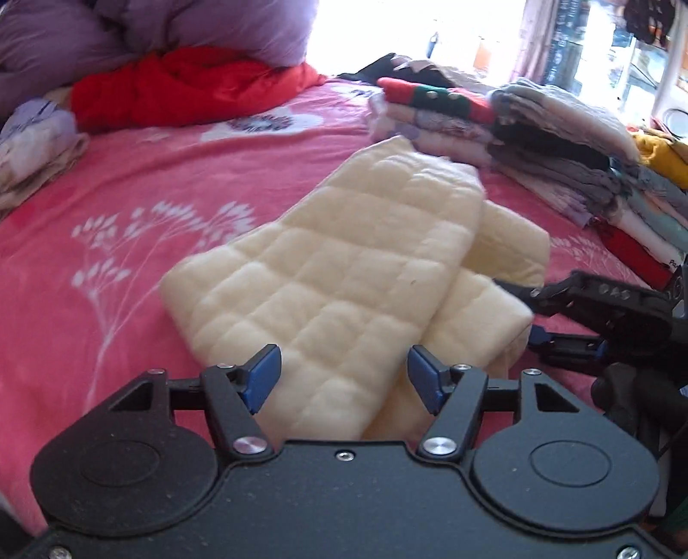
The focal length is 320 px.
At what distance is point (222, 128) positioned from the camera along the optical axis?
460 mm

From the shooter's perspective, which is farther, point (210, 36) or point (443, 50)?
point (443, 50)

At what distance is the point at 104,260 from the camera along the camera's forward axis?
0.23 meters

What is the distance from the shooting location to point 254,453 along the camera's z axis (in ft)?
0.19

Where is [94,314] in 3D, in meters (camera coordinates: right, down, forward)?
(-0.197, 0.029, 0.193)

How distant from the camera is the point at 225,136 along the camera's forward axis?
43.7cm

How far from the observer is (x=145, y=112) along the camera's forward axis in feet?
1.36

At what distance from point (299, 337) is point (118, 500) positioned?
0.395ft

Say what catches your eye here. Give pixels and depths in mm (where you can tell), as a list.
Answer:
- red cloth (180,90): 418 mm
- pink bedspread (128,240): 252 mm
- purple duvet (128,30)
- cream quilted garment (344,267): 178 mm

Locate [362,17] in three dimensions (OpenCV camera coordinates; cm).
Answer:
(16.6, -260.6, 241.8)

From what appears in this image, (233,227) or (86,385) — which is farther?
(233,227)

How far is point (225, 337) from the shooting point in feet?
0.51

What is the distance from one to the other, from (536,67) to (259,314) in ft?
7.89

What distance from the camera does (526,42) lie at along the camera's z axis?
1451mm

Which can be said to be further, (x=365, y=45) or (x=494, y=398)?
(x=365, y=45)

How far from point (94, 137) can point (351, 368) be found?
582mm

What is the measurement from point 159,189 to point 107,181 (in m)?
0.09

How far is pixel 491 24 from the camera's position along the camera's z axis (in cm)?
222.1
